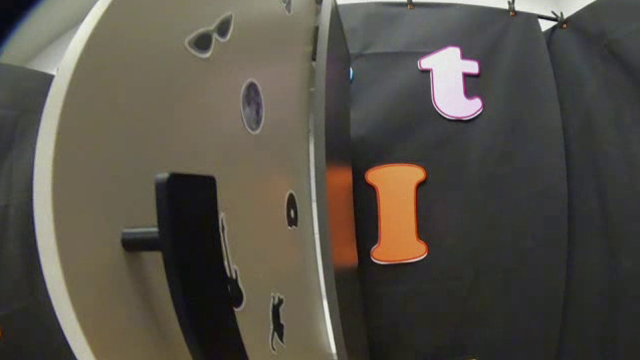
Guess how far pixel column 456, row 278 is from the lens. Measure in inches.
I'd estimate 35.1 in.
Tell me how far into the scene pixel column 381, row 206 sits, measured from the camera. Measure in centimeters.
Its depth is about 95.1 cm.
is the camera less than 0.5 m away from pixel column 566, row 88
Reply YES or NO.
NO
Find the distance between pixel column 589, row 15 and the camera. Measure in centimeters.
The depth is 71.4 cm.
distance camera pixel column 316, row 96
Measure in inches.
18.1 in from the camera.
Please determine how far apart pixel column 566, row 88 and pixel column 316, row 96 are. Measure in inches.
That's roughly 39.5 in.
